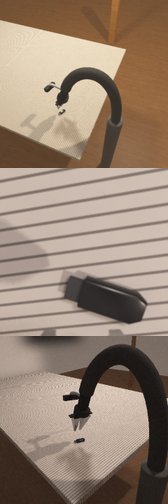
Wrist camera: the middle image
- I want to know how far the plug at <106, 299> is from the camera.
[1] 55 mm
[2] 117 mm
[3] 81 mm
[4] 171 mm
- [4]
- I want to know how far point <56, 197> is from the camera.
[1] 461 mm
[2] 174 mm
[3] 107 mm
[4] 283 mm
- [2]
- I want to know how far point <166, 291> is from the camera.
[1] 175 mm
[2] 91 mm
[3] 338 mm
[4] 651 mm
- [1]
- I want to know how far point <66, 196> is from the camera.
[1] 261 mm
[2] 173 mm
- [2]
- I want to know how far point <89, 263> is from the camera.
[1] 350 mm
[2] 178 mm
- [2]
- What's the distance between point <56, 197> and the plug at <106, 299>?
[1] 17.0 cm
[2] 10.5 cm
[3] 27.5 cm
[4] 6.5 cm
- [4]
